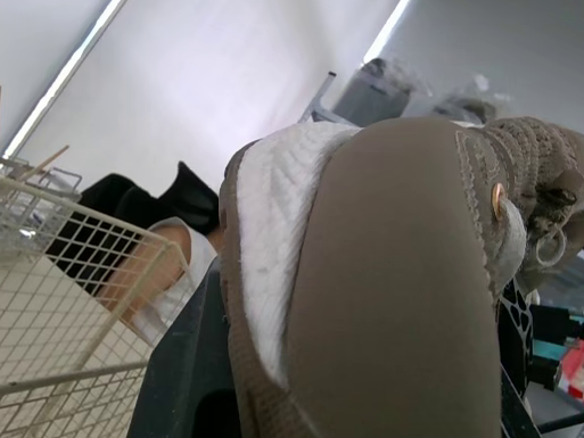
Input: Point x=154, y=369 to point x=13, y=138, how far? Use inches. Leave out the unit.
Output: 41.3
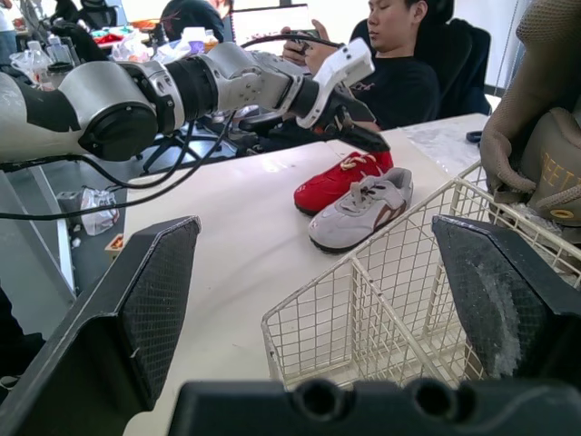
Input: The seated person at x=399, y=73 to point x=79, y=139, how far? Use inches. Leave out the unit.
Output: 33.0
